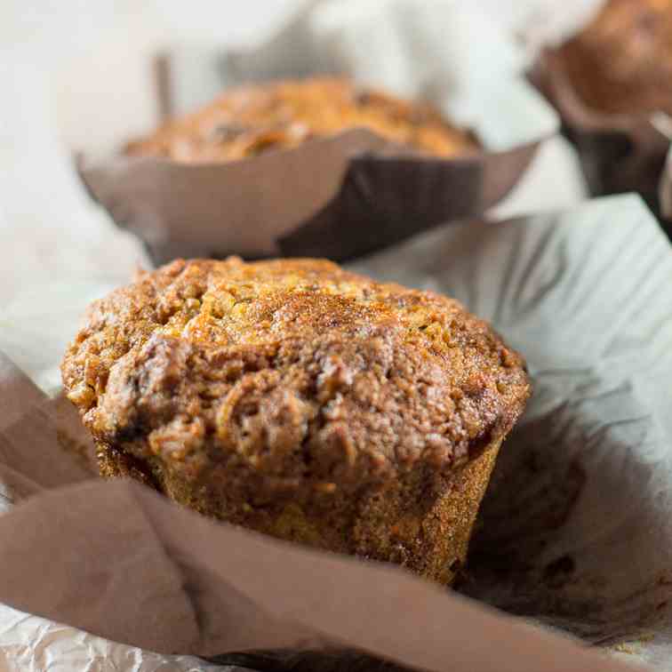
Operator: How long is the muffin at (x=300, y=404), as best you can tell? No need to be exact. Tell me briefly.
Robot: 0.07 metres, roughly.
Operator: Give the depth of the muffin at (x=300, y=404) relative to the camera. No need to be exact. Tell me briefly.
Robot: Roughly 0.23 metres.
